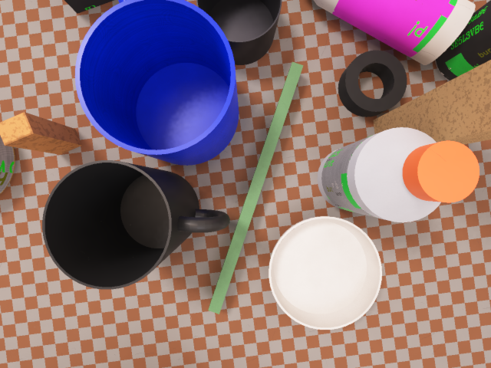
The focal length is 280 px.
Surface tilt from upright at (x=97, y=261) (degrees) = 0
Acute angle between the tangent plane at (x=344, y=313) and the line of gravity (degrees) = 20
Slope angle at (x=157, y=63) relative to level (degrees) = 90
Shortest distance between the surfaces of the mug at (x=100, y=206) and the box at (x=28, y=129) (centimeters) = 5.8
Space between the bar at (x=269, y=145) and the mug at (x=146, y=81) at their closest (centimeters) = 3.0
